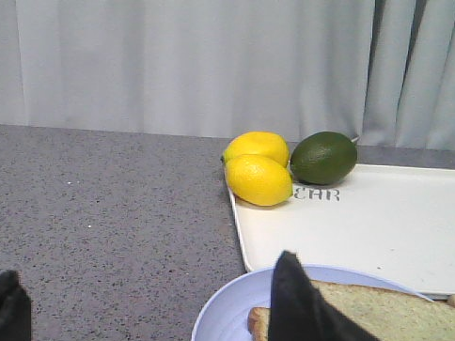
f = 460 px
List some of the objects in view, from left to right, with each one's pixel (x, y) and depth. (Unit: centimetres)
- yellow lemon: [258, 179], 50.0 cm
- yellow lemon: [271, 145], 55.1 cm
- green avocado: [326, 158], 54.7 cm

